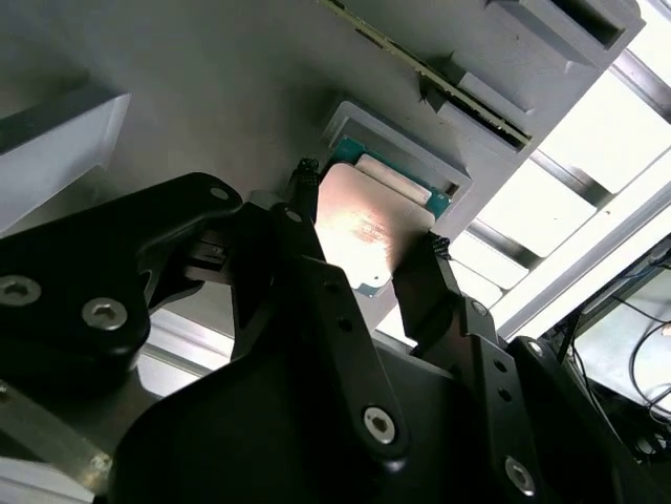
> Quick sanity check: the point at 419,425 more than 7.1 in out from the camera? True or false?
false
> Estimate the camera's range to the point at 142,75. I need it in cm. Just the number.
14.8
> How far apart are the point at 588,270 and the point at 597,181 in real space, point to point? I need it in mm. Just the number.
47
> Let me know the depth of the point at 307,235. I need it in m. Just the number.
0.109
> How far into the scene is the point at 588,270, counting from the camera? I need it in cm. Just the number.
19.8
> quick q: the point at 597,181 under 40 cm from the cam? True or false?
true
